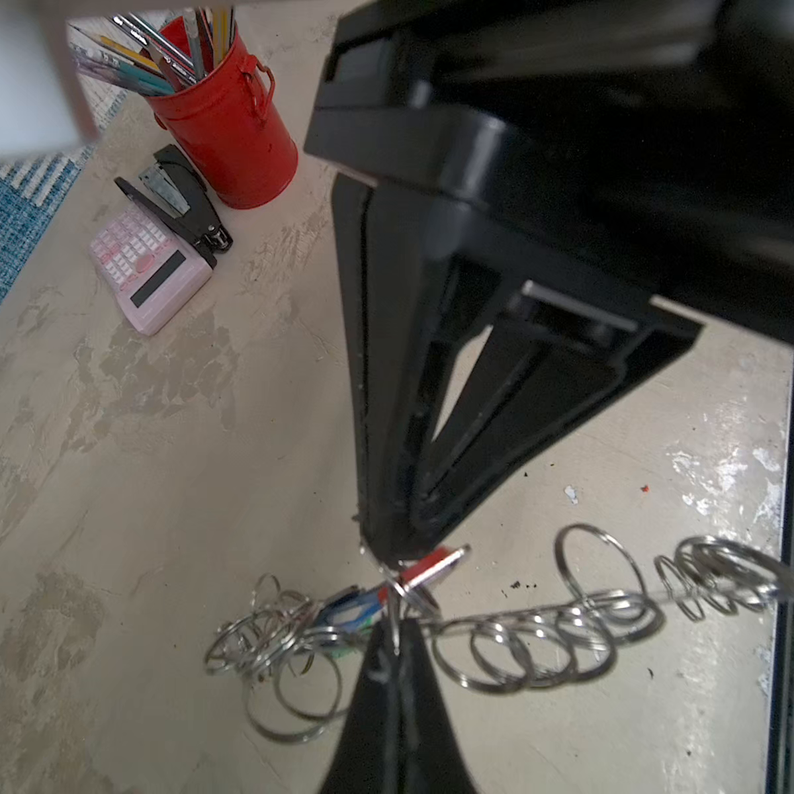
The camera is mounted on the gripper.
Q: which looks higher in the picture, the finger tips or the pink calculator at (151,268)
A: the pink calculator at (151,268)
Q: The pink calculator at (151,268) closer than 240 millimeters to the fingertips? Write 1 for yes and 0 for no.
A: 0
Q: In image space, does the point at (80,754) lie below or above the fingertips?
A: below
